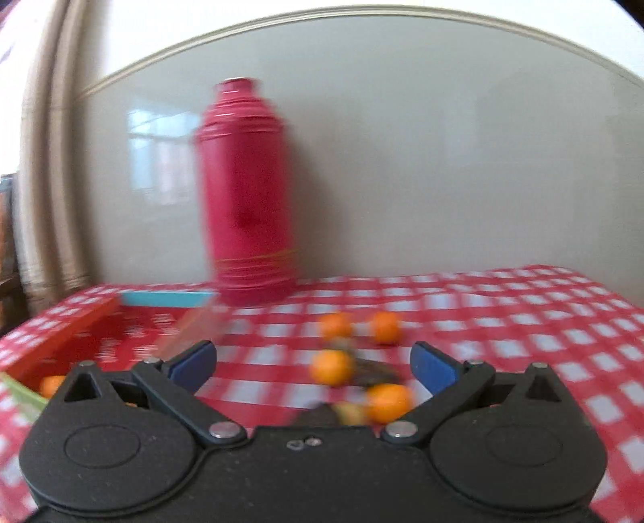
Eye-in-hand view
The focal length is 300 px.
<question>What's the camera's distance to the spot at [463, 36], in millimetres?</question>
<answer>405 mm.</answer>
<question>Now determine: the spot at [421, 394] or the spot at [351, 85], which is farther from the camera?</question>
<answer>The spot at [351, 85].</answer>
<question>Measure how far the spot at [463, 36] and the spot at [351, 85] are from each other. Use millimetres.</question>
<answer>273 mm.</answer>
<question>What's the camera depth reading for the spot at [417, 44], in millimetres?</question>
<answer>428 mm.</answer>
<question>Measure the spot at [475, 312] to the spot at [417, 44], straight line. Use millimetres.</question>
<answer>501 mm.</answer>
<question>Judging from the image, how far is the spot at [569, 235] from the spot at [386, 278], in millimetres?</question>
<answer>447 mm.</answer>
